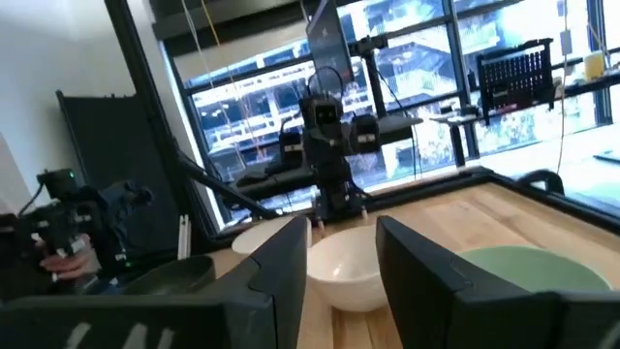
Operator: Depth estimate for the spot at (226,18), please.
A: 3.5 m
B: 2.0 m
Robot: A: 3.5 m
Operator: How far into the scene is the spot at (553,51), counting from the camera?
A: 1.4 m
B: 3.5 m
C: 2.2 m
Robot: C: 2.2 m
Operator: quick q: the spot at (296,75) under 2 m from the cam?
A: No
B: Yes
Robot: A: No
